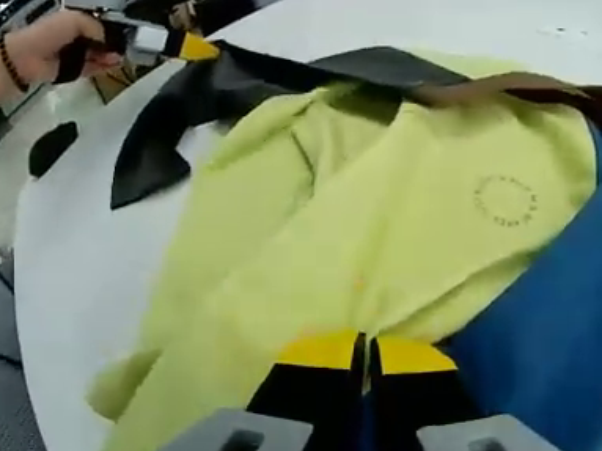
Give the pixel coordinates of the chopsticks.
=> The camera can't see the chopsticks from here.
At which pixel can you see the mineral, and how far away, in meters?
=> The camera can't see the mineral from here.
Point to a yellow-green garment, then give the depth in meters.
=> x=357, y=214, 0.14 m
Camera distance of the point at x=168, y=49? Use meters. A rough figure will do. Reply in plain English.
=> The point at x=168, y=49 sits 0.26 m from the camera.
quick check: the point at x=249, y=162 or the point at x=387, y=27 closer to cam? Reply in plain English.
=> Checking the point at x=249, y=162 against the point at x=387, y=27, the one with less depth is the point at x=249, y=162.
